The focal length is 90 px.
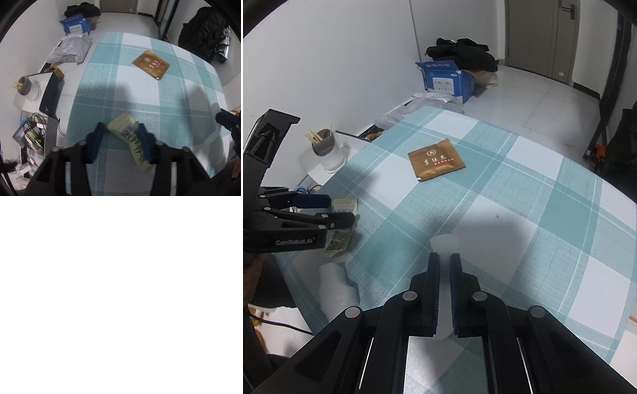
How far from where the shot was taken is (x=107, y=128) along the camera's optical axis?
0.12 meters

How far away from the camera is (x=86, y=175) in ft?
0.15

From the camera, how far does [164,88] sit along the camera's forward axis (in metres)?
0.15

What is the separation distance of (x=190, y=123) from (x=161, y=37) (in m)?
1.01

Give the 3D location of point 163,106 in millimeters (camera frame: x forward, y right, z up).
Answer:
(143, 72, -7)

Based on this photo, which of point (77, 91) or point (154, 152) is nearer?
point (154, 152)

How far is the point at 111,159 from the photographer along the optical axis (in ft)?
0.36

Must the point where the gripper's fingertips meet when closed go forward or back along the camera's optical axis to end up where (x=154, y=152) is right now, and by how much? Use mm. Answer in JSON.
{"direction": "back", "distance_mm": 61}

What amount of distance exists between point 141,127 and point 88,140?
2.47 inches

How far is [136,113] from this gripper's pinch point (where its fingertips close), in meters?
0.03

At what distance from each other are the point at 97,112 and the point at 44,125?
500 mm

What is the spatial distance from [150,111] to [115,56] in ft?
0.42

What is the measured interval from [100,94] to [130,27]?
1.43 metres

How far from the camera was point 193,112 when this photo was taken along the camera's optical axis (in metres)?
0.14

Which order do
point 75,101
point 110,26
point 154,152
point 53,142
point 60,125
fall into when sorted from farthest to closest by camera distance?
point 110,26 > point 60,125 > point 53,142 > point 75,101 > point 154,152

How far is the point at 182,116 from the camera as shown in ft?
0.46

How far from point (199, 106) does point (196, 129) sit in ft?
0.17

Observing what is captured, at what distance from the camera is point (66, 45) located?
627 mm

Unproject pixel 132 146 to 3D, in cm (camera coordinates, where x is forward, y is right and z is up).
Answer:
(11.2, 1.7, -5.7)

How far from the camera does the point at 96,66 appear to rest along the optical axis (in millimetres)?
161

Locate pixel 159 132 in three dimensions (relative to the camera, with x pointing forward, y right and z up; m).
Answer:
(0.128, 0.060, -0.046)

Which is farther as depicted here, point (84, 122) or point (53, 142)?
point (53, 142)

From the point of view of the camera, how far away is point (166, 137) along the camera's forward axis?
0.412 feet

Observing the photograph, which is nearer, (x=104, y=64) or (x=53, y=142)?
(x=104, y=64)

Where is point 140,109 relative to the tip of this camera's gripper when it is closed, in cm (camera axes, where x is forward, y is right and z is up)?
(0.8, 3.0, 2.5)

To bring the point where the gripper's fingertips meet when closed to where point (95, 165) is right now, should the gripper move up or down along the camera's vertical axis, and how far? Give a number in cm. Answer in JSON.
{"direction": "down", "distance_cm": 5.4}

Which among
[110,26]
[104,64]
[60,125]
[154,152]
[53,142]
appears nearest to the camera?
[154,152]
